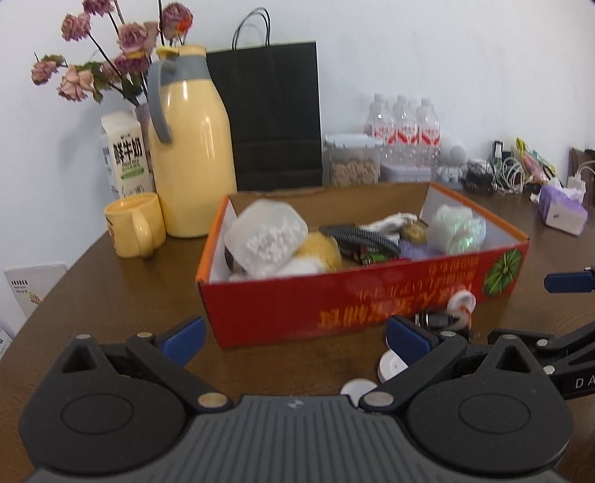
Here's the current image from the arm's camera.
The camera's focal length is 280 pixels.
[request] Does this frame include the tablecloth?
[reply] no
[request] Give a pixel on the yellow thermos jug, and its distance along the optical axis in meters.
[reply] 190,146, 0.382 m
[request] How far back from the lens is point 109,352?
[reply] 0.079 m
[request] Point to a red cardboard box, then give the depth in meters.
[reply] 360,297, 0.217 m
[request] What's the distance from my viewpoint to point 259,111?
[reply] 0.506 m
